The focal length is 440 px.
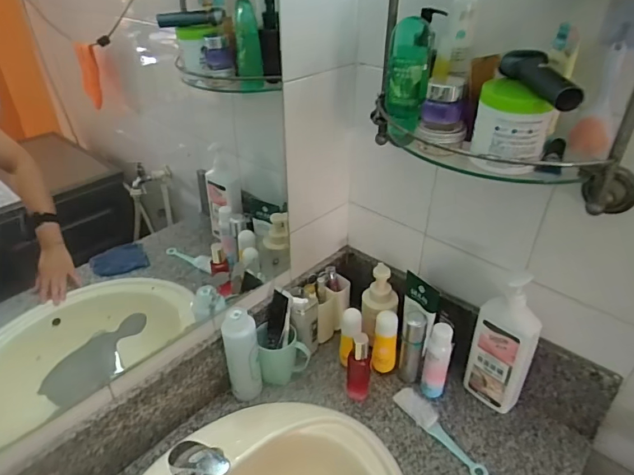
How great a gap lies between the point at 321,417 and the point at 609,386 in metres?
0.49

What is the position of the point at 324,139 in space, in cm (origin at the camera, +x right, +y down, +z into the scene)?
(1.5, -18.9, 84.5)

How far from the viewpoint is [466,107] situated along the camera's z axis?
0.61 m

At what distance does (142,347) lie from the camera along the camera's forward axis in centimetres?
104.3

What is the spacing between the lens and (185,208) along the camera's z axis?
143.7 centimetres

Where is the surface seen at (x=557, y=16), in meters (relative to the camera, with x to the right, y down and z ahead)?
(0.318, -0.292, 0.583)

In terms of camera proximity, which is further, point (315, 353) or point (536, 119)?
point (315, 353)

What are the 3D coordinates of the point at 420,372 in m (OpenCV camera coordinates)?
(0.203, 0.265, 0.863)

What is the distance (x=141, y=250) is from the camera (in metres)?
1.24

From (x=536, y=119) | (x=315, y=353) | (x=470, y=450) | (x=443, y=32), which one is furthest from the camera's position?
(x=315, y=353)

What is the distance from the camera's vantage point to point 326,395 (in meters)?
0.89

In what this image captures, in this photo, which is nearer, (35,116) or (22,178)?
(22,178)

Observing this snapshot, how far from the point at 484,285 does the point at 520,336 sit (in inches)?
4.04

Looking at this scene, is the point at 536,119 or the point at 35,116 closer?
the point at 536,119

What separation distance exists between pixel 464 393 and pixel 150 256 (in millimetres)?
870

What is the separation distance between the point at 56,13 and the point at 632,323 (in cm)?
237.1

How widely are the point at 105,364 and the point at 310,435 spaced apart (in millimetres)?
362

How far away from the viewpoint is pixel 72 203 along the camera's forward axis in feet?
4.75

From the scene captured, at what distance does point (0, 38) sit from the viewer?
210.4 centimetres

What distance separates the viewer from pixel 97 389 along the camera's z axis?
26.31 inches

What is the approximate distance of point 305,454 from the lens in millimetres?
762

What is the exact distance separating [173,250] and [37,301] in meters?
0.34

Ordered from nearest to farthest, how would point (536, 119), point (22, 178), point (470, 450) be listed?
point (536, 119) < point (470, 450) < point (22, 178)
